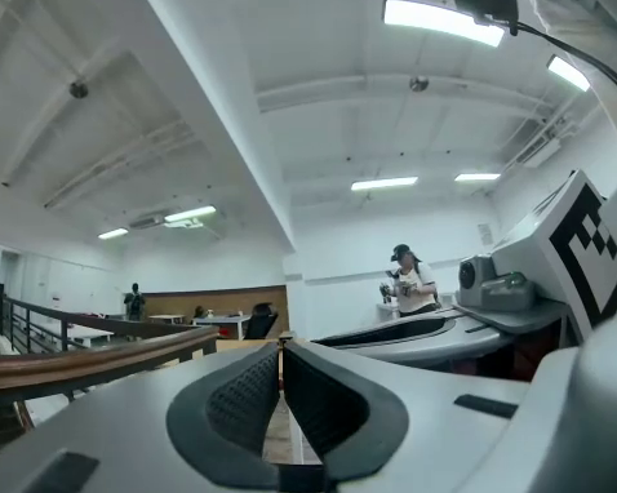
What depth does the camera see pixel <196, 333> at?
65 cm
ok so pixel <258, 159> and pixel <385, 225>, which one is further away from the camera in this shot
pixel <385, 225>
Distance from pixel <115, 110> to pixel <149, 127>?
55 cm
